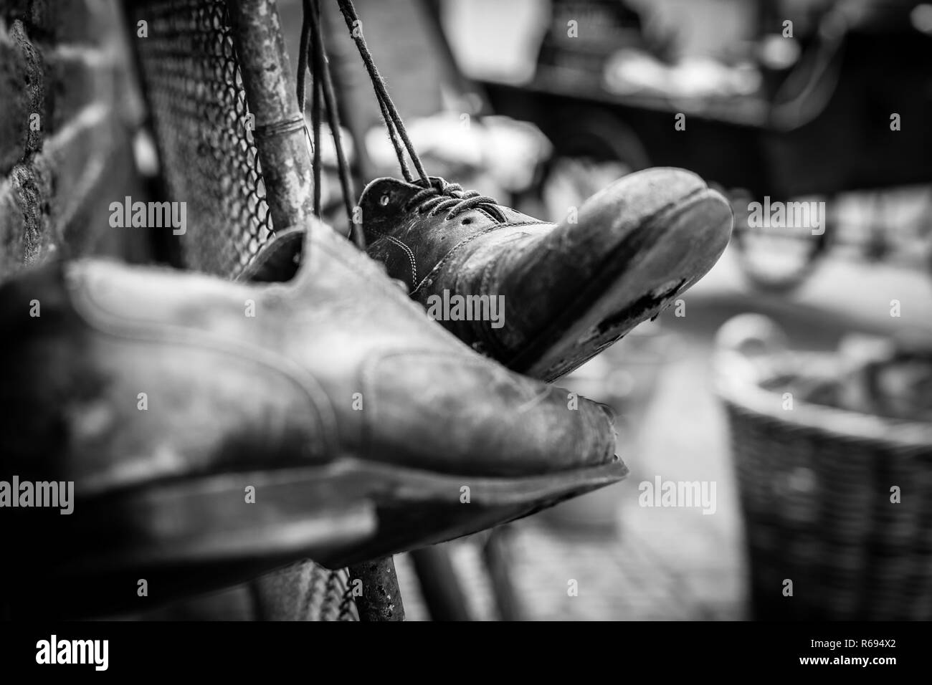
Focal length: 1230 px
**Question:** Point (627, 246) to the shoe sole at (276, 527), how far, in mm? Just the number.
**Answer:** 232

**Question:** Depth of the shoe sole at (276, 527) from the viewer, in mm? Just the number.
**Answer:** 571

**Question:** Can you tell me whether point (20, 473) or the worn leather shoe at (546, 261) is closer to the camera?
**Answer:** point (20, 473)

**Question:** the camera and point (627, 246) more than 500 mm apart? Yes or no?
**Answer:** Yes.

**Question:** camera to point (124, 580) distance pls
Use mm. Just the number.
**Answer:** 544

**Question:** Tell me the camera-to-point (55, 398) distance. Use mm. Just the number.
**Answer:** 533

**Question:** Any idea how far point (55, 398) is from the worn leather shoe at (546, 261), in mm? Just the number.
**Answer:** 264

